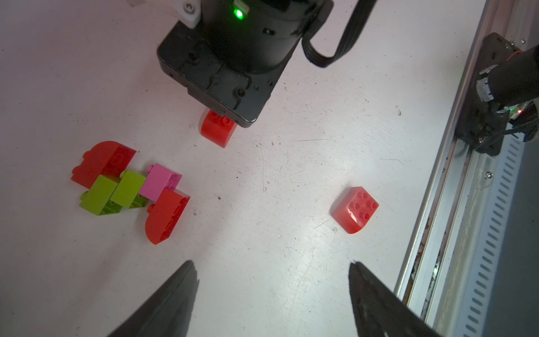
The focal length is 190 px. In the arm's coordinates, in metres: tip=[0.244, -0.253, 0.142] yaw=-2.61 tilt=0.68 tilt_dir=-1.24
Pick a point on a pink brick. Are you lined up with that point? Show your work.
Pink brick: pixel (161, 179)
Going straight down, the gripper lands at: (252, 234)
Offset right in the image ≈ -0.093 m
Offset up in the image ≈ 0.056 m
Image right, in the arm's axes = (cos(yaw), sin(yaw)) = (cos(-2.61), sin(-2.61)) = (-0.862, -0.507)
Image up, in the arm's axes = (-sin(yaw), cos(yaw)) = (0.507, -0.862)
Move = offset right * image right + offset up * image up = -0.093 * (-0.862, -0.507) + 0.056 * (0.507, -0.862) = (0.109, -0.001) m
New position = tip + move = (0.244, -0.253) + (0.109, -0.001) = (0.353, -0.254) m
Length of the move = sqrt(0.109^2 + (-0.001)^2) = 0.109 m
Lined up (within 0.02 m)? 0.109 >= 0.02, so no
